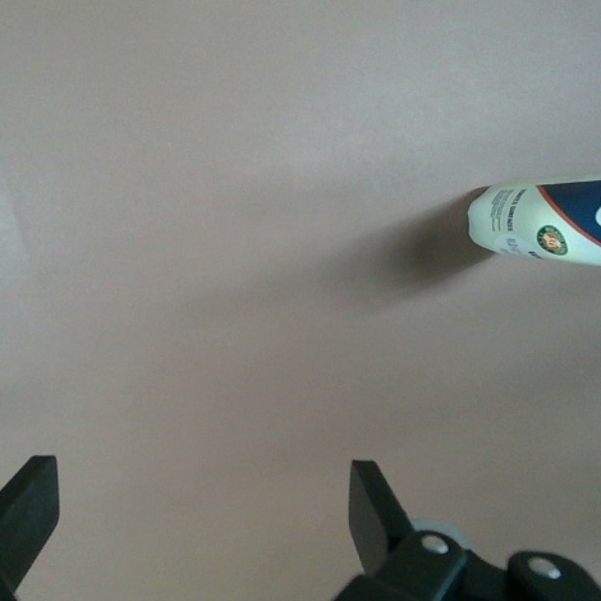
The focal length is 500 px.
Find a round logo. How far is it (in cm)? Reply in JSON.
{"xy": [551, 239], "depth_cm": 41.0}
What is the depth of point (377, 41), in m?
0.474
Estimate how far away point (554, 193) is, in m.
0.408
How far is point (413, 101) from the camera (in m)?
0.490
